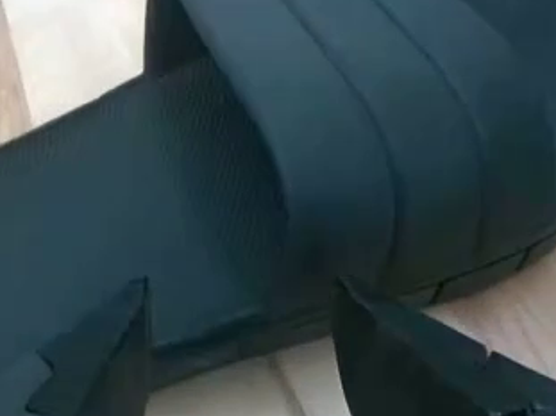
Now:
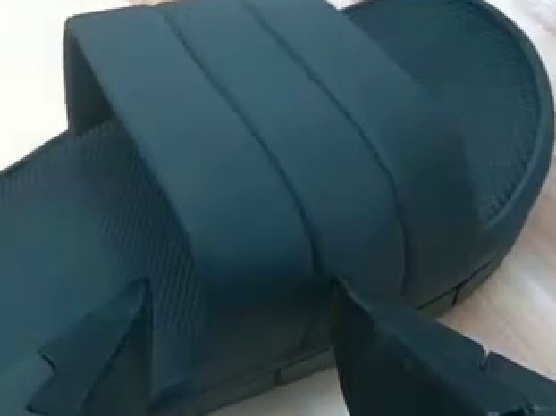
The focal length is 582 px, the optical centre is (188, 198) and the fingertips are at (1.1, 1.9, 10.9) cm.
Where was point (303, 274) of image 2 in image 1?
[384, 219]
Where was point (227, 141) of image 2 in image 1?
[319, 83]
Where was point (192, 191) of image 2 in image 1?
[284, 126]
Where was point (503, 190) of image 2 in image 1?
out of view
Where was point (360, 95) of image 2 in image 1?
[449, 51]
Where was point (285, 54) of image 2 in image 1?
[376, 7]
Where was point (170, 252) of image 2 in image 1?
[246, 192]
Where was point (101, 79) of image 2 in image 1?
[193, 16]
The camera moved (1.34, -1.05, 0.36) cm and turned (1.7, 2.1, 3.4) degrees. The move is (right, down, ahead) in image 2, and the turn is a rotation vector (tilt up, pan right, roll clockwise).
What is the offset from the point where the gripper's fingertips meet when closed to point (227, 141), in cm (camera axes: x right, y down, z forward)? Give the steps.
Match in image 1: (319, 83)
Lens distortion: small
Corrected for the turn = (319, 83) rotated by (-1.7, -2.1, -3.4) degrees = (290, 95)
Parallax in x = 290 - 227 = 63 px
Pixels from centre = 290 - 188 = 102 px
Depth = (focal length × move right - pixels from centre × move ahead) / parallax = (582 × 1.34 - 102 × 0.36) / 63 = (779.88 - 36.72) / 63 = 743.16 / 63 = 11.8 cm
Right of the camera = (x - centre x) × depth / focal length = (227 - 188) × 11.8 / 582 = 0.8 cm
Down from the camera = (y - centre y) × depth / focal length = (141 - 198) × 11.8 / 582 = -1.2 cm
Offset = (right, down, depth) - fingertips = (0.8, -1.2, 11.8) - (1.1, 1.9, 10.9) = (-0.3, -3.1, 0.9) cm
Between the fingers? no
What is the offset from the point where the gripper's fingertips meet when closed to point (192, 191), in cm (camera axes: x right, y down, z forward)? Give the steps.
Match in image 1: (284, 126)
Lens distortion: small
Corrected for the turn = (284, 126) rotated by (-1.7, -2.1, -3.4) degrees = (258, 139)
Parallax in x = 258 - 192 = 66 px
Pixels from centre = 258 - 188 = 70 px
Depth = (focal length × move right - pixels from centre × move ahead) / parallax = (582 × 1.34 - 70 × 0.36) / 66 = (779.88 - 25.2) / 66 = 754.68 / 66 = 11.4 cm
Right of the camera = (x - centre x) × depth / focal length = (192 - 188) × 11.4 / 582 = 0.1 cm
Down from the camera = (y - centre y) × depth / focal length = (191 - 198) × 11.4 / 582 = -0.1 cm
Offset = (right, down, depth) - fingertips = (0.1, -0.1, 11.4) - (1.1, 1.9, 10.9) = (-1.0, -2.0, 0.5) cm
Between the fingers? maybe
